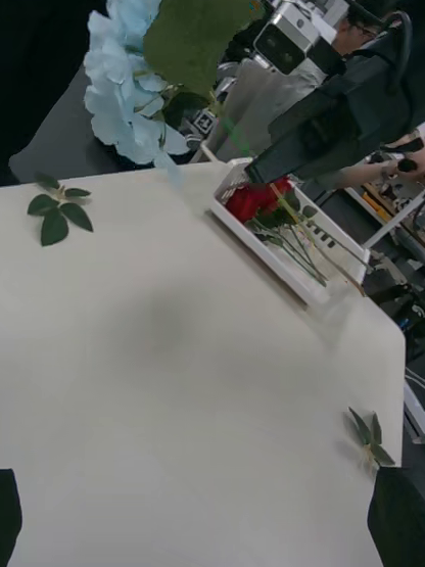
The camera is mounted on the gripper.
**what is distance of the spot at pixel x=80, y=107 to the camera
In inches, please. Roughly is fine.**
around 100 in

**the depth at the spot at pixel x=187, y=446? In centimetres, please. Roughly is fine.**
around 44 cm

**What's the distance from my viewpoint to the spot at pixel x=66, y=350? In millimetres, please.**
around 429 mm

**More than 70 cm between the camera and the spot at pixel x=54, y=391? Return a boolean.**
false

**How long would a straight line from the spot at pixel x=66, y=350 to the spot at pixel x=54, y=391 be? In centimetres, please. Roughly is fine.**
around 5 cm

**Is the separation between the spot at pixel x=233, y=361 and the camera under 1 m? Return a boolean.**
true

